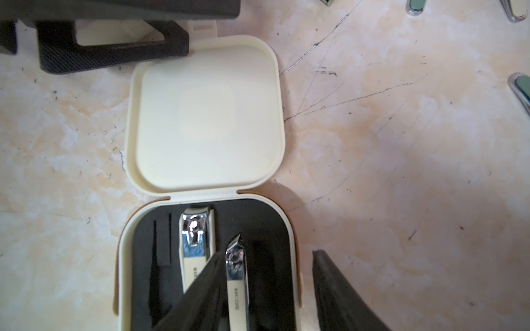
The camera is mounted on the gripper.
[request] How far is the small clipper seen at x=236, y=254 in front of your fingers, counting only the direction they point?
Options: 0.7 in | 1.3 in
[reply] 0.7 in
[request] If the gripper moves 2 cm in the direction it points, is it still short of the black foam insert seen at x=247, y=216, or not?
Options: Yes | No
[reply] Yes
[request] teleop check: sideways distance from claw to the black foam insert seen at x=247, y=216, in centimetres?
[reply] 1.2 cm to the left
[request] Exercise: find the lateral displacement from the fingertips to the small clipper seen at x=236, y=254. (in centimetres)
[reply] 1.9 cm to the left
